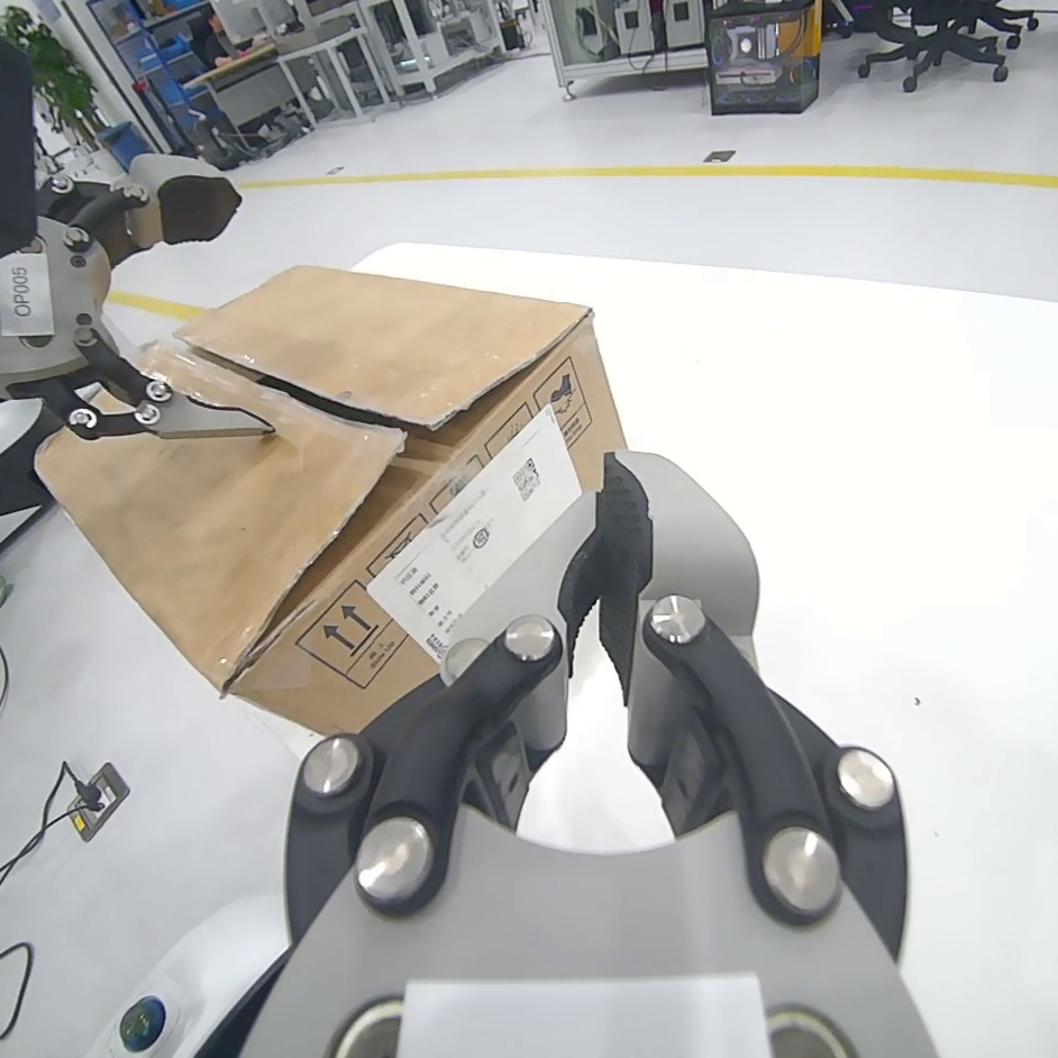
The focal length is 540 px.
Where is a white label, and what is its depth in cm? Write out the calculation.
Location: (473, 543)
Opposite edges: (401, 626), (568, 455)
Size in the image = √((568 − 401)² + (626 − 455)²) = 239 px
Real size ≈ 12.6 cm
Distance = focal length × real size / size in the image = 540 × 12.6 / 239 = 28.5 cm
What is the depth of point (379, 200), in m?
2.936
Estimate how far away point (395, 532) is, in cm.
23.4
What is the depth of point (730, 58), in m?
2.439
